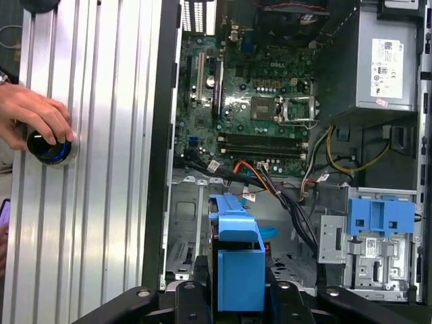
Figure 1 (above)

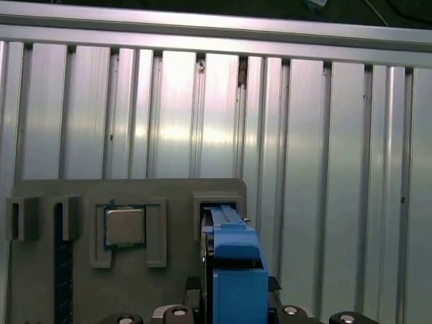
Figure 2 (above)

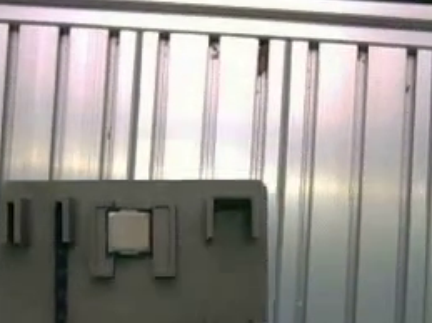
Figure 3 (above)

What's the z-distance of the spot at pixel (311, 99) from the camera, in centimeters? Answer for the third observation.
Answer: 54.5
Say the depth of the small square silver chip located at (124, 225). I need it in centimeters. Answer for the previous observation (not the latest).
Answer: 26.6
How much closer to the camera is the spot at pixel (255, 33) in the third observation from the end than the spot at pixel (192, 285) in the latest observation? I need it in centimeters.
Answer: 8.9
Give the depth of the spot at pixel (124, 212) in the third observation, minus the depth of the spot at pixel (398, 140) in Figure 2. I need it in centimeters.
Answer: 20.4
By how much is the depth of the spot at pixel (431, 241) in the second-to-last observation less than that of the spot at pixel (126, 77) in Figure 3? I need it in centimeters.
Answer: 24.6
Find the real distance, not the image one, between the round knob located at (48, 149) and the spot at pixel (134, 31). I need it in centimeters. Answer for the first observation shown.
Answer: 26.7
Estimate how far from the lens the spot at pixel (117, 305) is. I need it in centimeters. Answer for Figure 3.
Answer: 50.4
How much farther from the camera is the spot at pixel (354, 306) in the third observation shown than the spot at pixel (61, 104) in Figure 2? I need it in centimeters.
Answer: 22.8
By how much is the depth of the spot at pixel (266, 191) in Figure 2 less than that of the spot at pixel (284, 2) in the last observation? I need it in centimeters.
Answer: 26.1
